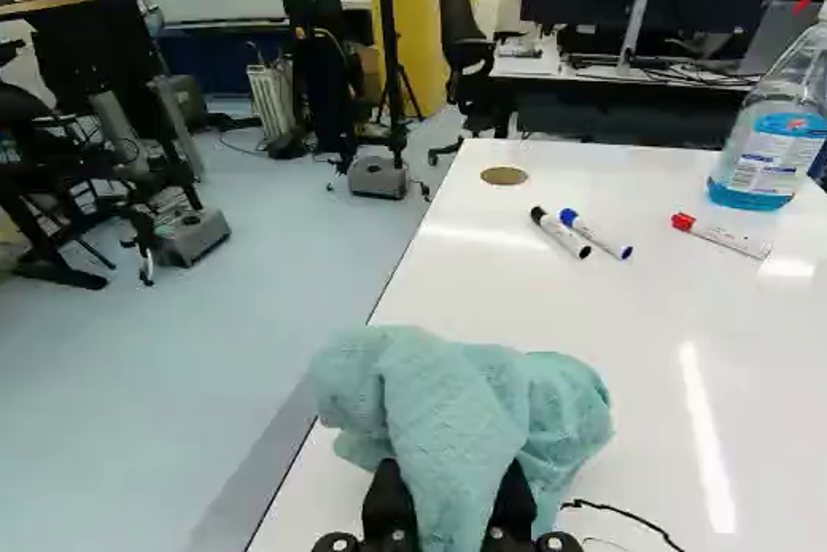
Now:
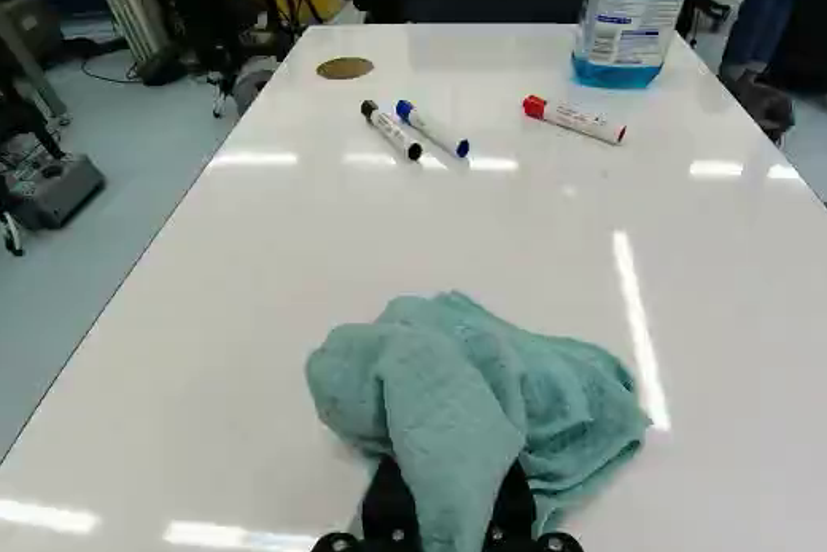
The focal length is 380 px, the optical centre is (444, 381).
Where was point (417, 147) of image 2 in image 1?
[588, 249]
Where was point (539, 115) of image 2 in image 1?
[687, 229]
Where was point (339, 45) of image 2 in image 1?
[494, 155]
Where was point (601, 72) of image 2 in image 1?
[737, 196]
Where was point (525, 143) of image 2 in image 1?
[677, 252]
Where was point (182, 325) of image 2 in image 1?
hidden
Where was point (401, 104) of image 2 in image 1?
[566, 211]
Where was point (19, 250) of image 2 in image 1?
[150, 281]
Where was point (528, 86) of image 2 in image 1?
[668, 202]
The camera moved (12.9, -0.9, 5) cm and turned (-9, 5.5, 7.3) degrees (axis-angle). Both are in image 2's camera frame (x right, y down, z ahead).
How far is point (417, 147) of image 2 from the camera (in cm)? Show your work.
Same point in image 1: (588, 249)
Lens distortion: small
With the camera's turn undone = (588, 249) rotated by (9, -5.5, -7.3) degrees = (534, 167)
Disparity in x = 534 - 417 = 117 px
Pixels from centre = 534 - 444 = 90 px
Depth = (focal length * move right - pixels from centre * move ahead) / disparity = (380 * 12.9 - 90 * 5) / 117 = (4902 - 450) / 117 = 4452 / 117 = 38.1 cm
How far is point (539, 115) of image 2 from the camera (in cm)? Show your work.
Same point in image 1: (687, 229)
Lens distortion: small
With the camera's turn undone = (687, 229) rotated by (9, -5.5, -7.3) degrees = (631, 136)
Disparity in x = 631 - 539 = 92 px
Pixels from centre = 631 - 444 = 187 px
Depth = (focal length * move right - pixels from centre * move ahead) / disparity = (380 * 12.9 - 187 * 5) / 92 = (4902 - 935) / 92 = 3967 / 92 = 43.1 cm
